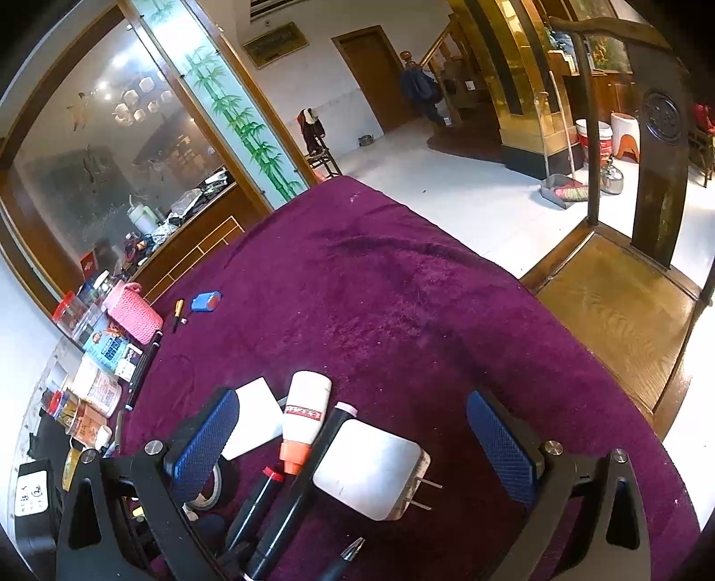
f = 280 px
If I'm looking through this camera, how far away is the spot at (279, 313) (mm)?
305
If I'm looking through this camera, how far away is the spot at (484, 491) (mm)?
105
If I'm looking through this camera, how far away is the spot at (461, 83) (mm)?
2134
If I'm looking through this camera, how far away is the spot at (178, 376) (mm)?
326
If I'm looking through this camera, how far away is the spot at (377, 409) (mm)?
172
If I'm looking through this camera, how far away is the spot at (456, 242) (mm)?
238
